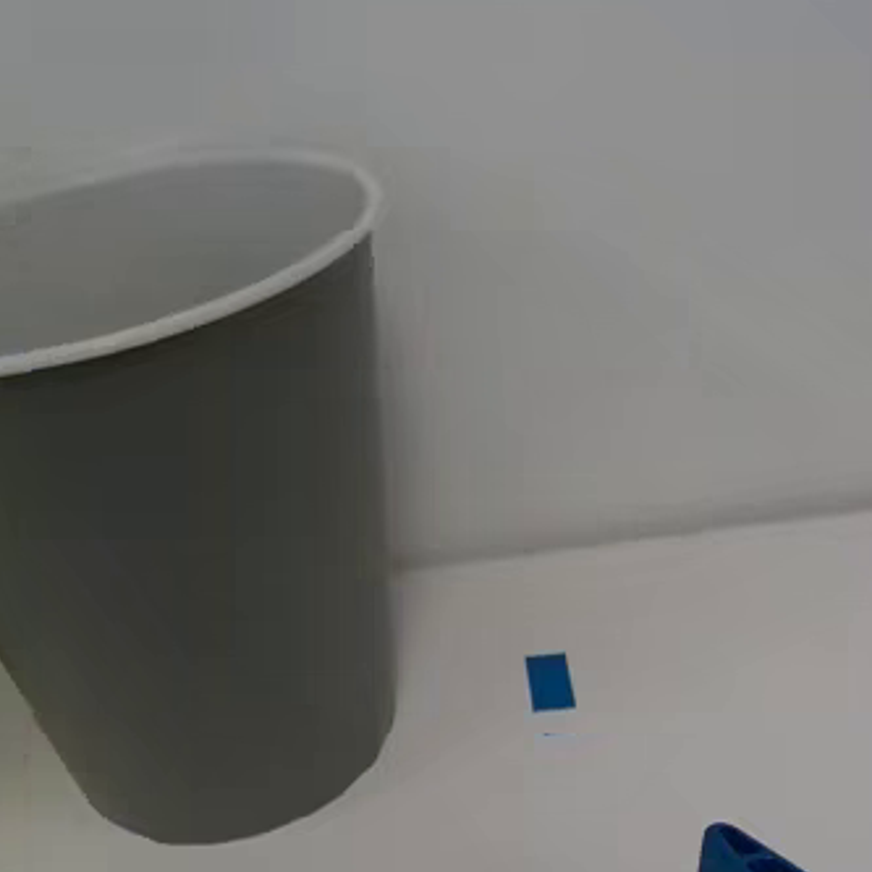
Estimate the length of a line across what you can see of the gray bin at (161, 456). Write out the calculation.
Physical span ≈ 26.8 cm
Edge pixels: (84, 188), (102, 813)
Span in the image = √((102 - 84)² + (813 - 188)²) = 625 px
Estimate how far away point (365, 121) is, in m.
0.428
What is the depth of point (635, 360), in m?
0.498
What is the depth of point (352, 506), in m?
0.371
